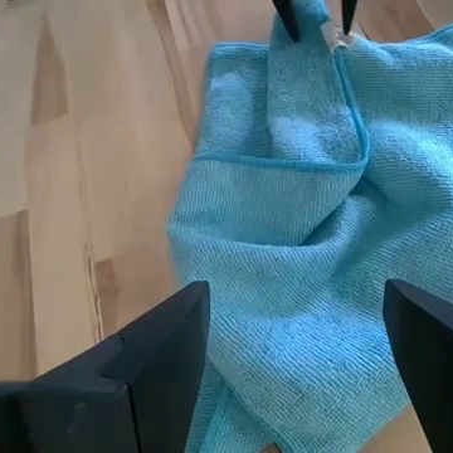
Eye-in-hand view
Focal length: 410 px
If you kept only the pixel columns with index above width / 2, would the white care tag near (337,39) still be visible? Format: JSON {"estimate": "yes"}
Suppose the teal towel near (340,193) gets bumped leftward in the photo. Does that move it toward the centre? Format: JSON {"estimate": "yes"}
